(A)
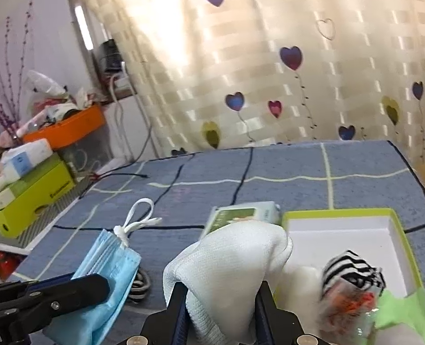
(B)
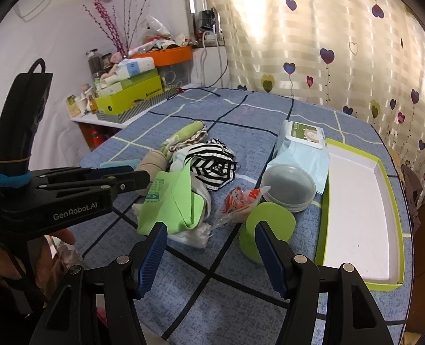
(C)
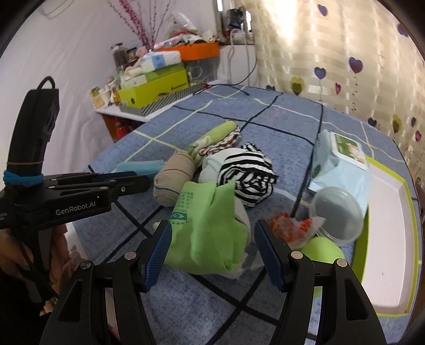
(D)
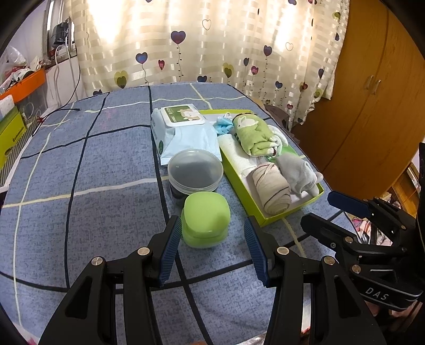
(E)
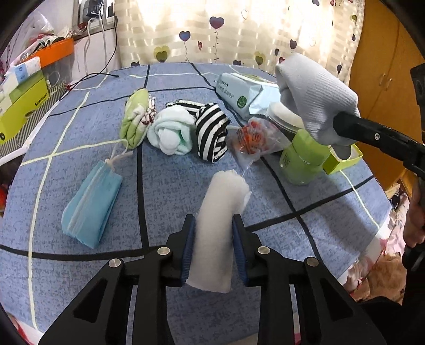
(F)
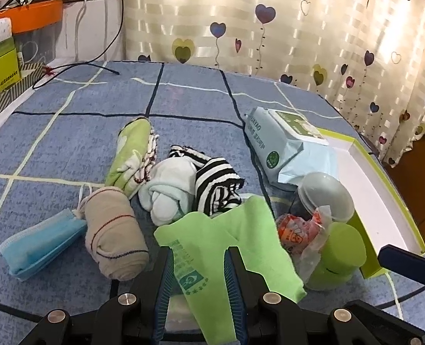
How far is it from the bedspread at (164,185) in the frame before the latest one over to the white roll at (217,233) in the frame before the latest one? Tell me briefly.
roughly 9.0 centimetres
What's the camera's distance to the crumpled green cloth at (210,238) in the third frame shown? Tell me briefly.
It's roughly 11.9 centimetres from the lens.
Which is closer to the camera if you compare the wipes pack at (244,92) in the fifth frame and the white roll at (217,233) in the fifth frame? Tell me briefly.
I'd say the white roll.
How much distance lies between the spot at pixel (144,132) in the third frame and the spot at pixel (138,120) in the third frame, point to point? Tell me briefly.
Estimated: 16.9 centimetres.
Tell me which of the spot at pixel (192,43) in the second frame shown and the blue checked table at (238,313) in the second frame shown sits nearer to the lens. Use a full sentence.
Pretty sure it's the blue checked table at (238,313) in the second frame shown.
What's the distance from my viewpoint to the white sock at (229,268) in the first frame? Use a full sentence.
The white sock at (229,268) in the first frame sits about 10.7 centimetres away.
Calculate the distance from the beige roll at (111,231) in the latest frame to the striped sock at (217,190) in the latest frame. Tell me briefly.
My estimate is 9.7 centimetres.
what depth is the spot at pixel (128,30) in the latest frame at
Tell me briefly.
Roughly 52.2 centimetres from the viewpoint.
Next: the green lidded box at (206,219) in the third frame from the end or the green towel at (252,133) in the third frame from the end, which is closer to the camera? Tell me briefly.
It looks like the green lidded box is nearer.
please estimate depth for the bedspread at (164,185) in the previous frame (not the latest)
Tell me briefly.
Its depth is about 16.9 centimetres.
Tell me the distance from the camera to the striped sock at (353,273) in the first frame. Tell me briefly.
Approximately 22.0 centimetres.
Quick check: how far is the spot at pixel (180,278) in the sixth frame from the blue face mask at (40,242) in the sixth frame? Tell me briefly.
I'd say 11.7 centimetres.
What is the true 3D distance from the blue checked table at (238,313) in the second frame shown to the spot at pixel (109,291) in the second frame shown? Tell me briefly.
It comes to 15.1 centimetres.
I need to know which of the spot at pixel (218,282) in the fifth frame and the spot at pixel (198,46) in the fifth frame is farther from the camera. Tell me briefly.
The spot at pixel (198,46) in the fifth frame.
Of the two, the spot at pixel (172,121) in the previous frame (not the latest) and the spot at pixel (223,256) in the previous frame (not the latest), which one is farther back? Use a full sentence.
It would be the spot at pixel (172,121) in the previous frame (not the latest).
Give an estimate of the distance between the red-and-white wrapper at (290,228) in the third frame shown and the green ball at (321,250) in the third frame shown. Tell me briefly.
Just about 3.8 centimetres.
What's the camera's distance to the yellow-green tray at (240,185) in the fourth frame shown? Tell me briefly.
23.5 centimetres or so.
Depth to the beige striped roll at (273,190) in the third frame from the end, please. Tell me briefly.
Looks like 21.8 centimetres.
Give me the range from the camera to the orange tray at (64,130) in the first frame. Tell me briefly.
About 73.4 centimetres from the camera.
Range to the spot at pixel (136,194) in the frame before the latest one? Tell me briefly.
I'd estimate 15.7 centimetres.
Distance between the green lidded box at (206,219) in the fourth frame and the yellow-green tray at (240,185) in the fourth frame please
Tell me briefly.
I get 9.5 centimetres.
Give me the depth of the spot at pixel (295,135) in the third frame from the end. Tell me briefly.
I'd say 104.2 centimetres.
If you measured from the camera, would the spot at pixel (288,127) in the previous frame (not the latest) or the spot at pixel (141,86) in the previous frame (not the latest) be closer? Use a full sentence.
The spot at pixel (288,127) in the previous frame (not the latest) is closest.
